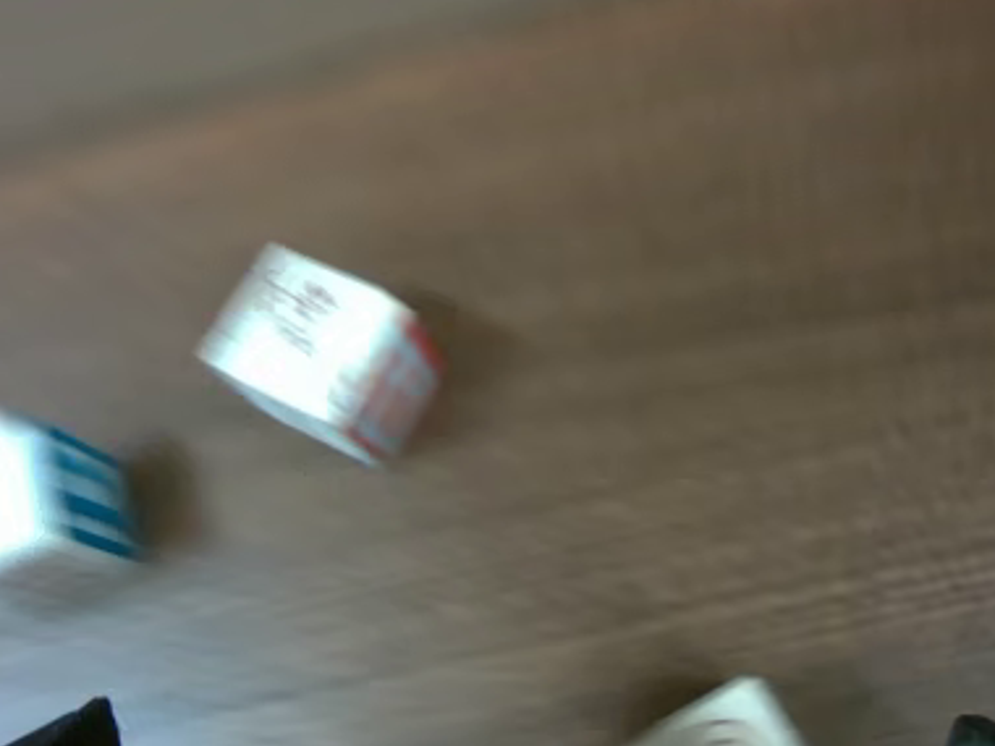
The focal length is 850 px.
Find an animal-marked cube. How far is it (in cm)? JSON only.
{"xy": [318, 344], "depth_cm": 17.3}
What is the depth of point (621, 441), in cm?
18.9
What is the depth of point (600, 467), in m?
0.188
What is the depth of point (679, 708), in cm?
16.9
